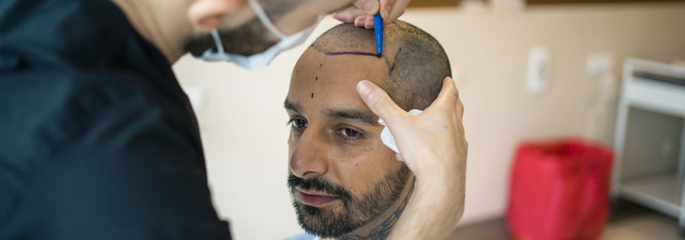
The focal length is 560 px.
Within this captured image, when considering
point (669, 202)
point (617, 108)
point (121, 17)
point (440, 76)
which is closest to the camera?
point (121, 17)

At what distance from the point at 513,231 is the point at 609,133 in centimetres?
86

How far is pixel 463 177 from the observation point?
2.48 feet

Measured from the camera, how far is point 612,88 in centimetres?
280

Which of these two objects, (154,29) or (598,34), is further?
(598,34)

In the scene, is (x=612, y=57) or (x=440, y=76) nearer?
(x=440, y=76)

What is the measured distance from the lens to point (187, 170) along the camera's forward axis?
543 mm

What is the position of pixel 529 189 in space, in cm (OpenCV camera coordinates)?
(86, 32, 256)

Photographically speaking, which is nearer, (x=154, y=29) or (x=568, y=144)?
(x=154, y=29)

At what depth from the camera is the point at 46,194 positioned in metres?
0.49

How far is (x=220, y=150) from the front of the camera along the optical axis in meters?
1.11

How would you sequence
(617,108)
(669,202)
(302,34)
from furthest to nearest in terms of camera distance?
(617,108) → (669,202) → (302,34)

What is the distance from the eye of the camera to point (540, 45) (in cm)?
251

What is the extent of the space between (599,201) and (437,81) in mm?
1967

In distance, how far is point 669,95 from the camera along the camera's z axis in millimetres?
2543

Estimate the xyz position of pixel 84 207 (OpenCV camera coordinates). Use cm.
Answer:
(-22, 8, 49)

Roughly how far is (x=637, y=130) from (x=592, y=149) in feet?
1.88

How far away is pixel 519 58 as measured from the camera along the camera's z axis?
8.08 ft

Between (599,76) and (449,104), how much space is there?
228 centimetres

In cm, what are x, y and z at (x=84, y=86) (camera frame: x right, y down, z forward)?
(-24, -3, 52)

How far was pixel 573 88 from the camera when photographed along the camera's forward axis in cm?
262

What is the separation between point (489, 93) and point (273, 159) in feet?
5.46

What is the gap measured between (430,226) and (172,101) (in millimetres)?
354
